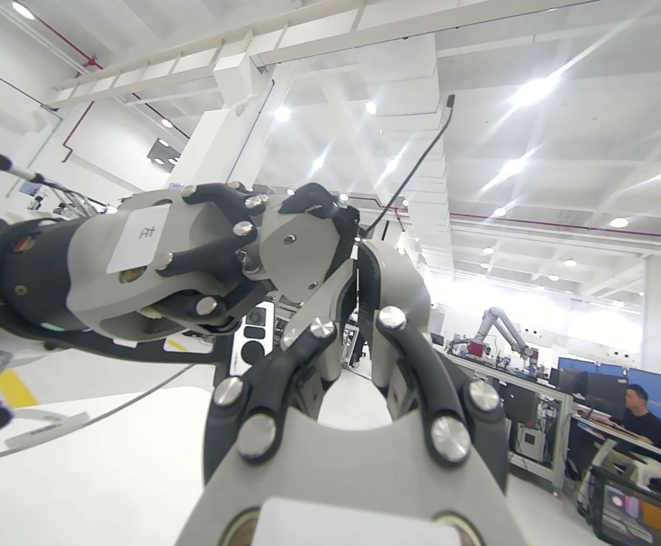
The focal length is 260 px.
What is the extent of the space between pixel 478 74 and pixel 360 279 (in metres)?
3.999

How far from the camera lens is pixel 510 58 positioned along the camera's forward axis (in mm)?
2483

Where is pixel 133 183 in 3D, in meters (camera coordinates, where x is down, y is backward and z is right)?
(-2.029, -6.069, -4.360)

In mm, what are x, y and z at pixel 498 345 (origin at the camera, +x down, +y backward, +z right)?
(1054, -3553, 2484)

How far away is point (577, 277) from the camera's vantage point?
519.2 cm

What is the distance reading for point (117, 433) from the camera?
0.526 meters

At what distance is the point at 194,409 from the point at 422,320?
0.768 meters

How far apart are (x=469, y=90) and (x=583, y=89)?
3.942 ft

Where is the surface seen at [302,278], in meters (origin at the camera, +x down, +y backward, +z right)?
(0.002, -0.130, -0.013)

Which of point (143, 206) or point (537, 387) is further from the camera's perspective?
point (537, 387)

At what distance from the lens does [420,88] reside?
9.755 ft

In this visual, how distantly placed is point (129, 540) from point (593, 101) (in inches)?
178.66

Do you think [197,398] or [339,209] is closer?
[339,209]

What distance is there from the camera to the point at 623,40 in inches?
78.53

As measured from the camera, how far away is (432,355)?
0.243 feet

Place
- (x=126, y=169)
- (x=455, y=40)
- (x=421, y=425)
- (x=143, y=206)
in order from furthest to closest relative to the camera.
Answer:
(x=126, y=169), (x=455, y=40), (x=143, y=206), (x=421, y=425)

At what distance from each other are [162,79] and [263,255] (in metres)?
5.734

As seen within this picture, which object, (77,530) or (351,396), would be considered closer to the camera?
(77,530)

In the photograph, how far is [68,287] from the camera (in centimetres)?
12.3

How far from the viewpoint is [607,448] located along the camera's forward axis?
2.033m

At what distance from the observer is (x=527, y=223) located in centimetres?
462.2

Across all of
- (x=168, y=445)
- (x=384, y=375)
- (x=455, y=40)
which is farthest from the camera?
(x=455, y=40)

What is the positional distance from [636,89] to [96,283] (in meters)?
4.445
